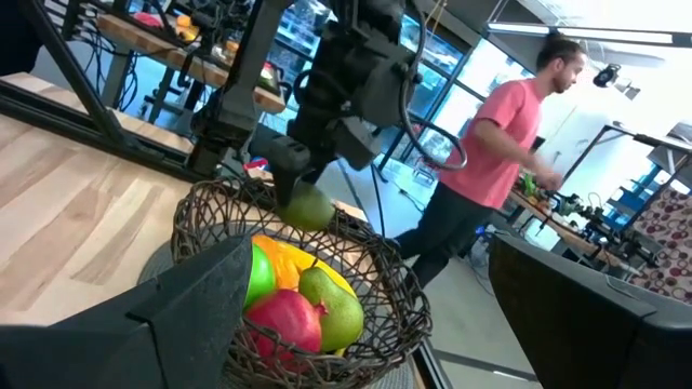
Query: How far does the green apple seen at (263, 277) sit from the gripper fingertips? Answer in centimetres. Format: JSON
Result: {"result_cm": 29.4}
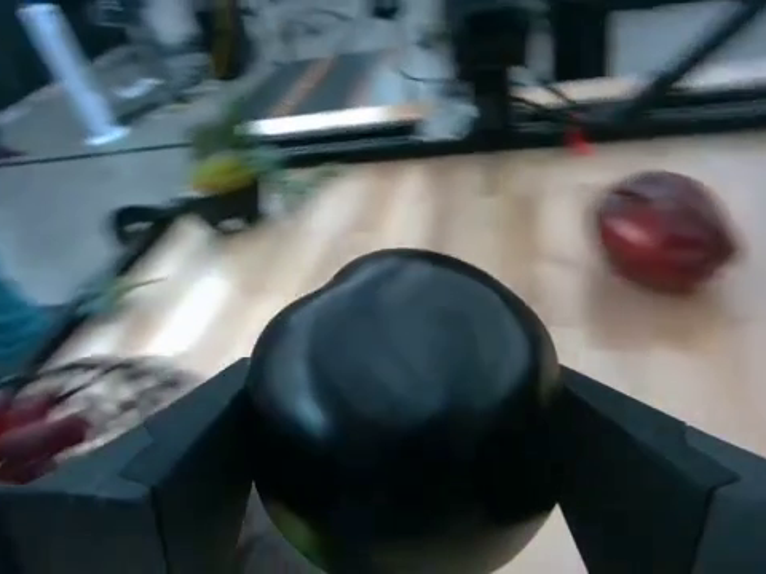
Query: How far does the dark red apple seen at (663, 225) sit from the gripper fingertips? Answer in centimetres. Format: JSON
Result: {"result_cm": 29.7}
